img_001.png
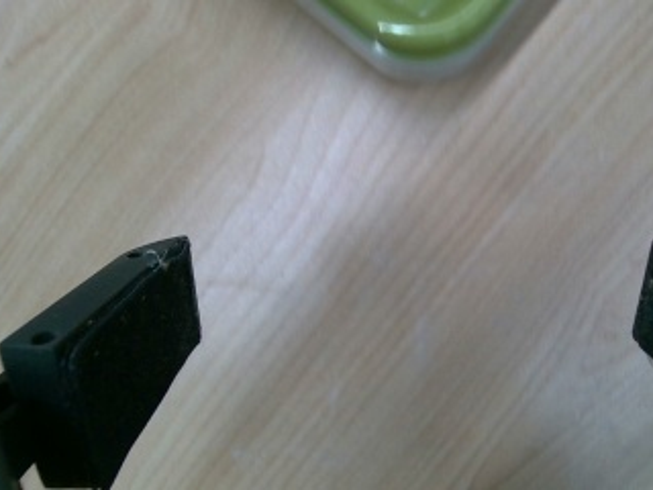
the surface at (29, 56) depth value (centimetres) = 16.7
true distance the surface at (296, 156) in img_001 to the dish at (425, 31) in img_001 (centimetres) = 6.0
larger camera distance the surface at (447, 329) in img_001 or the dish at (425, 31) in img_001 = surface at (447, 329) in img_001
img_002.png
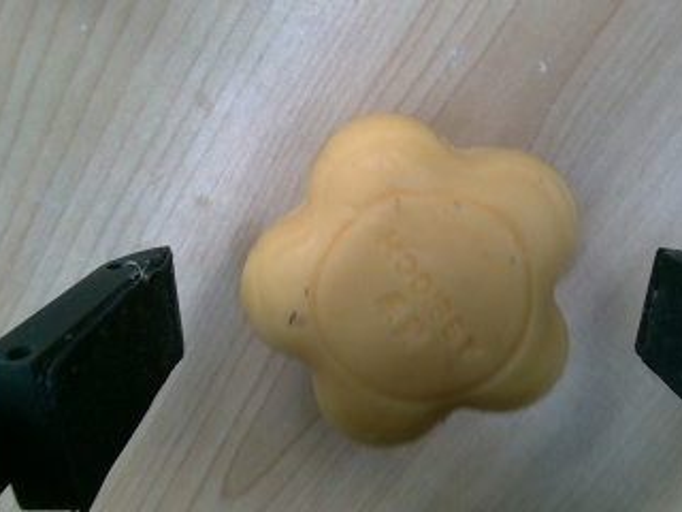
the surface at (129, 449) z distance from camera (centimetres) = 12.7
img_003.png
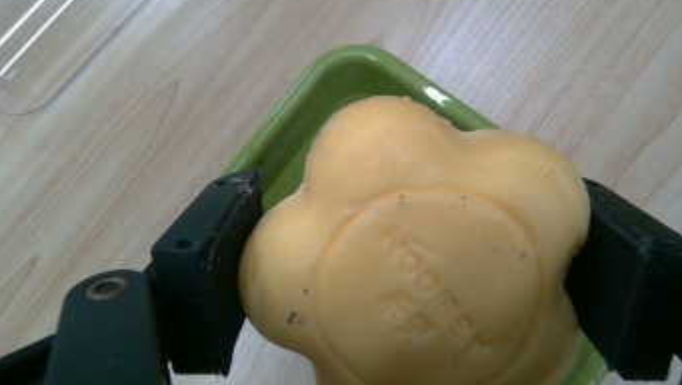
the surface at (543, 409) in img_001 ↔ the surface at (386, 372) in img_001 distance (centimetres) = 5.4
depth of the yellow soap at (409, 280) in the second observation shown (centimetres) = 7.9
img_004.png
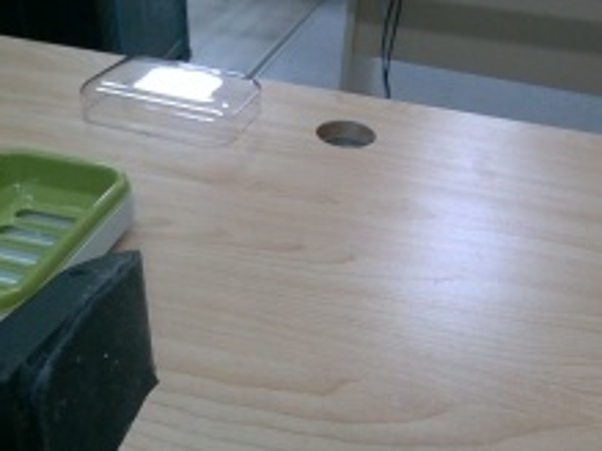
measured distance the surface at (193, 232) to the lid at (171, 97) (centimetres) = 14.3
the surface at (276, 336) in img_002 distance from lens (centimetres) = 8.7
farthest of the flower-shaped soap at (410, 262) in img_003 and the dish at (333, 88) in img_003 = dish
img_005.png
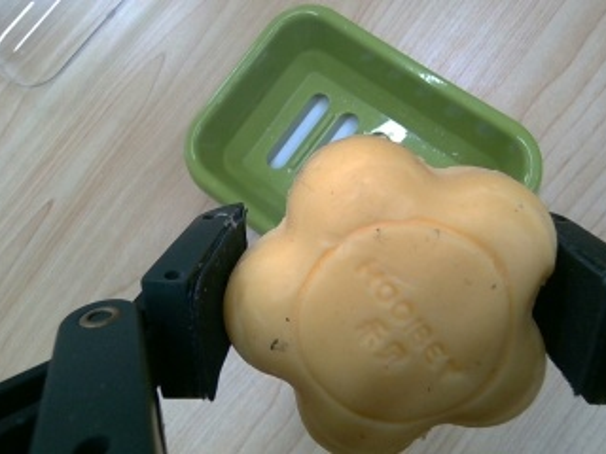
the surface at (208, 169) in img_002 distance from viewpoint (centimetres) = 11.1
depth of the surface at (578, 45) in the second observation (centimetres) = 10.1
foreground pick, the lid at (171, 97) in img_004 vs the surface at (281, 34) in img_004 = lid at (171, 97) in img_004
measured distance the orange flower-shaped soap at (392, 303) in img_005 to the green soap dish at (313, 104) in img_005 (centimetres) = 14.6
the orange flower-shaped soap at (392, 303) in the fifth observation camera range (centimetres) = 6.1
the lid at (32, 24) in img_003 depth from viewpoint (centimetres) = 20.8
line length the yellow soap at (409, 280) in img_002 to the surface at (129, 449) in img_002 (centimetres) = 9.7
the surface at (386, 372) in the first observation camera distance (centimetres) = 15.3
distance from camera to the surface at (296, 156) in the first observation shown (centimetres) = 15.1
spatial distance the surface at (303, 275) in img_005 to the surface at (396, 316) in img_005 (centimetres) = 1.6
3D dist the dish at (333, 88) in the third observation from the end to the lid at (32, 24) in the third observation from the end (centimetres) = 15.9
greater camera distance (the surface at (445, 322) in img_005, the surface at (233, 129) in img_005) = surface at (233, 129) in img_005
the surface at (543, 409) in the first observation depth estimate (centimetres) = 14.3
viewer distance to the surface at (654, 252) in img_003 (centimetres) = 6.4
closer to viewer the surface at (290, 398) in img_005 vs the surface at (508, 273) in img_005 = surface at (508, 273) in img_005
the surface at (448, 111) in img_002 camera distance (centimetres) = 10.5
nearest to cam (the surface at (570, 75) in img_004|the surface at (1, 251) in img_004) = surface at (1, 251) in img_004
